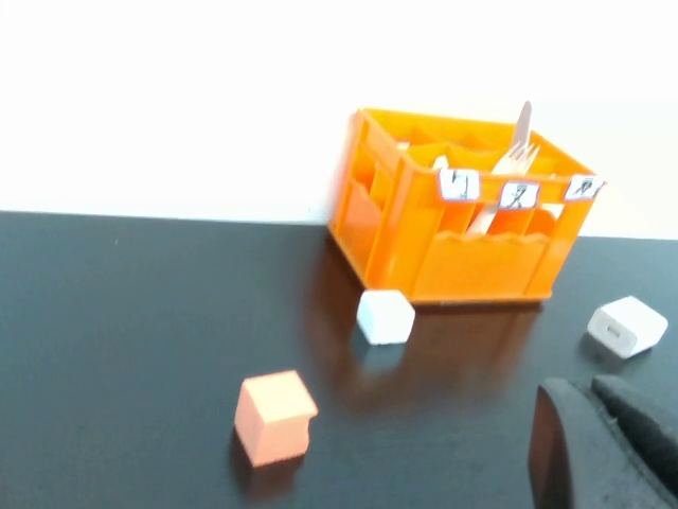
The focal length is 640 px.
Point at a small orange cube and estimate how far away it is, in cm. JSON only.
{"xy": [277, 408], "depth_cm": 39.2}
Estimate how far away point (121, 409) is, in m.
0.414
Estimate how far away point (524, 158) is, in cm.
61.6
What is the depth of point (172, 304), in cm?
51.7
